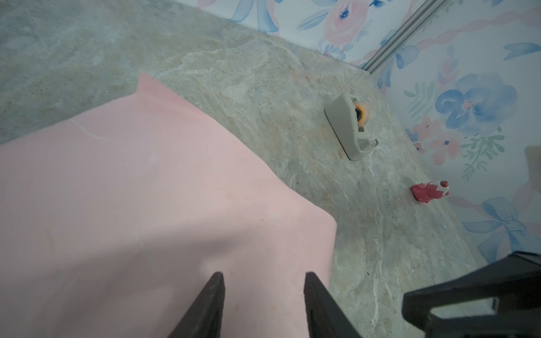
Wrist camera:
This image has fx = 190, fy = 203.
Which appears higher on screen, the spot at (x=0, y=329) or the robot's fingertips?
the robot's fingertips
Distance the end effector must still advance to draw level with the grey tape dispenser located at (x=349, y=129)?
about 29.4 cm
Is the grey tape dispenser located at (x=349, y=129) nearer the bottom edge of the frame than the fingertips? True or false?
false
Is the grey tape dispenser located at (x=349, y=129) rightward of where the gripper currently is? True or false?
true
